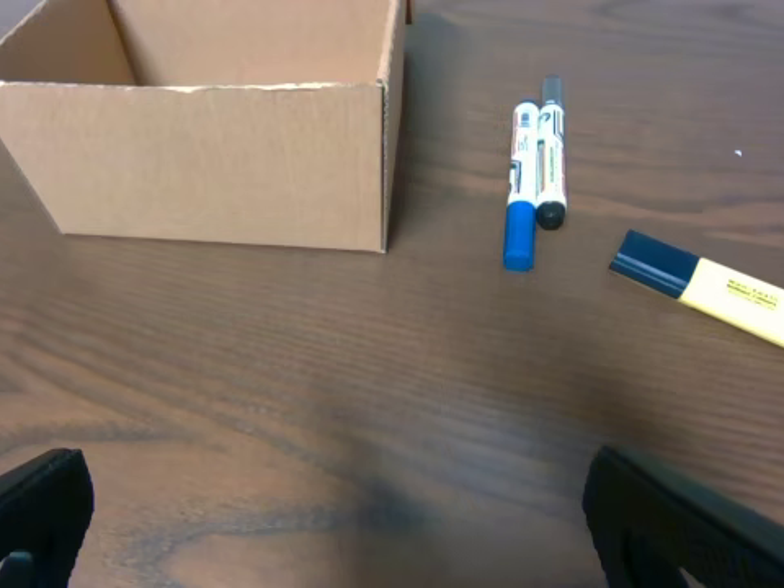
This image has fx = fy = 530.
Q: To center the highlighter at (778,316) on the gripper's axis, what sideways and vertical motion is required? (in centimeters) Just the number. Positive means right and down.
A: 19.3, 3.3
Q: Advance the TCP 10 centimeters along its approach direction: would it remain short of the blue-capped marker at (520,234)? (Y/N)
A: Y.
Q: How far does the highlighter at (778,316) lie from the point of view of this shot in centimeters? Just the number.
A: 22.8
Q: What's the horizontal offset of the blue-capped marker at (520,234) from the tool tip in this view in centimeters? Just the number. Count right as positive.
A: 9.4
